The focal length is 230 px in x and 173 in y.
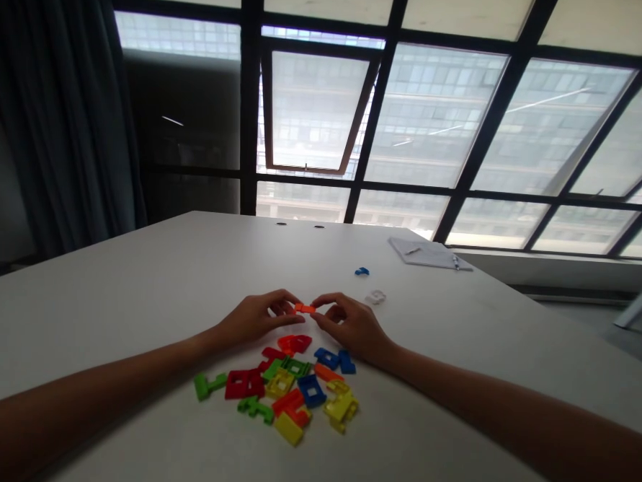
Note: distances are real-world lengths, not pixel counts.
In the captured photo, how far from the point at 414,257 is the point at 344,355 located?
56.5 cm

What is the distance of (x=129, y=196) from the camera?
1.509 meters

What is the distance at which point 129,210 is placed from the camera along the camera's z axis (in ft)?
5.082

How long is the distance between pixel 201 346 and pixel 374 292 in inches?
14.52

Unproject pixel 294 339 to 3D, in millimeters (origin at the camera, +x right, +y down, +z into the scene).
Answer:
(-44, 206, 359)

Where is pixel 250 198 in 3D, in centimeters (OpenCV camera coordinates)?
(-52.9, -42.1, 163.6)

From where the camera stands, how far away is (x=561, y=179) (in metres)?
1.945

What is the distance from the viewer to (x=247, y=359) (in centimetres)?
30.9

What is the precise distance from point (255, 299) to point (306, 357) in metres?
0.129

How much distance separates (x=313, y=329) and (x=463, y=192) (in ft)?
5.970

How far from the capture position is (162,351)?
274 millimetres

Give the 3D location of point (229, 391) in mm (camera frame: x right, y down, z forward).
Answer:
(-109, 236, 267)

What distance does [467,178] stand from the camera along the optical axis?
1.715 m

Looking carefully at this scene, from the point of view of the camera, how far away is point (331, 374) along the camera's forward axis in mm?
307

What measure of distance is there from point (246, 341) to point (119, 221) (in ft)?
5.984

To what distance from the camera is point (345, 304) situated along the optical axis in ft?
1.137

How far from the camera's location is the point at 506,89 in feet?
4.855
